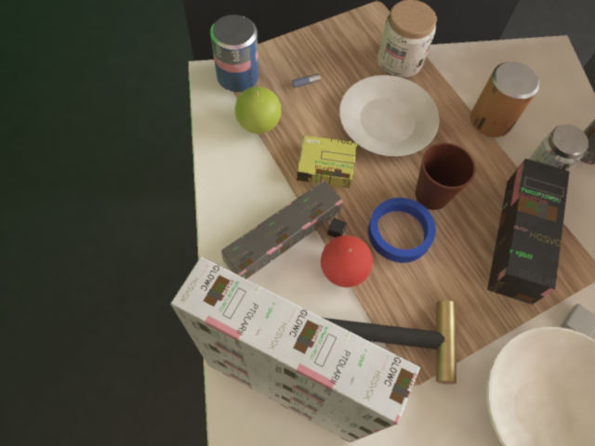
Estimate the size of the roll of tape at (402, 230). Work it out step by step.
Physical span ≈ 9.6 cm
Endpoints: (372, 215), (430, 244)
Span in pixels = √((430 - 372)² + (244 - 215)²) = 65 px
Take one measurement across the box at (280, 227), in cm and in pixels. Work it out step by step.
Physical span ≈ 5.2 cm
Endpoints: (272, 216), (293, 244)
Span in pixels = √((293 - 272)² + (244 - 216)²) = 35 px
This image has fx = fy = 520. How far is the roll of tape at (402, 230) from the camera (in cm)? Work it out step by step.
Distance from the camera = focal length · physical span / span in pixels = 520 · 9.6 / 65 = 76.8 cm
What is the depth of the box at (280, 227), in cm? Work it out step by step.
Distance from the camera = focal length · physical span / span in pixels = 520 · 5.2 / 35 = 77.3 cm
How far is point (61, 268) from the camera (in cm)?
172.3
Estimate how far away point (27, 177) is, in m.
1.86
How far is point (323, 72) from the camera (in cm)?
93.8
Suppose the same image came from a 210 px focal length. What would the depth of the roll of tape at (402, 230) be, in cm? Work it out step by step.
Distance from the camera = focal length · physical span / span in pixels = 210 · 9.6 / 65 = 31.0 cm
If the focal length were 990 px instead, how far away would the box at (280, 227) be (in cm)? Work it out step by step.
Distance from the camera = focal length · physical span / span in pixels = 990 · 5.2 / 35 = 147.1 cm
